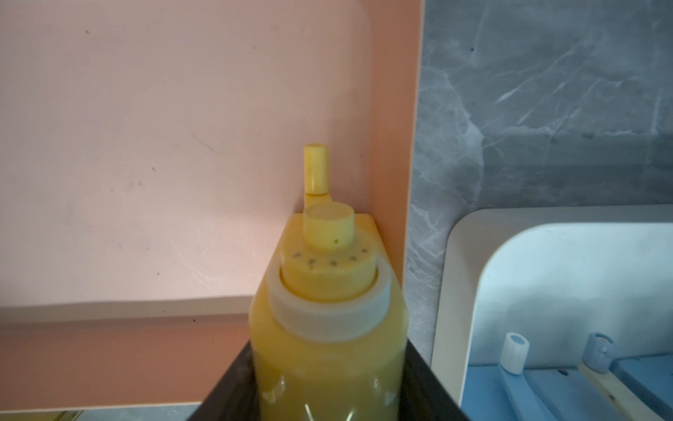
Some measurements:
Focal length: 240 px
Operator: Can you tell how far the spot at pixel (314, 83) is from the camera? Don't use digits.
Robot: five inches
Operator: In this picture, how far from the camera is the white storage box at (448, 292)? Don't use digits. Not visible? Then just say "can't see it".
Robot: five inches
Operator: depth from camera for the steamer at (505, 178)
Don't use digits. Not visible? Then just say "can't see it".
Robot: can't see it
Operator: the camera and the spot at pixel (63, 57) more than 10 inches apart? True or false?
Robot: false
